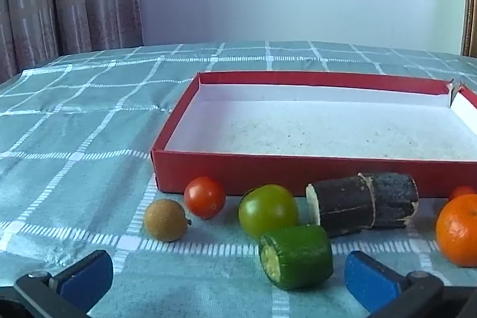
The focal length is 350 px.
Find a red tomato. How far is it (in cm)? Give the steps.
Location: (203, 193)
Edge pixels: (189, 182), (219, 212)
Apparent size = sqrt((219 - 189)^2 + (212 - 182)^2) = 42 px
Actual size: about 2.7 cm
Distance = focal length * actual size / apparent size = 350 * 2.7 / 42 = 22.5 cm
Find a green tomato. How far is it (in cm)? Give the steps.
Location: (266, 208)
Edge pixels: (239, 220), (294, 199)
Apparent size = sqrt((294 - 239)^2 + (220 - 199)^2) = 59 px
Actual size: about 3.4 cm
Distance = focal length * actual size / apparent size = 350 * 3.4 / 59 = 20.2 cm
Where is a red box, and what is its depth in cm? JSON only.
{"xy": [245, 129], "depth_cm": 33.5}
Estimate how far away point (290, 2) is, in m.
1.14
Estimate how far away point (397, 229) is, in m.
0.21
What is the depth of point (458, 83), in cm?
36.2
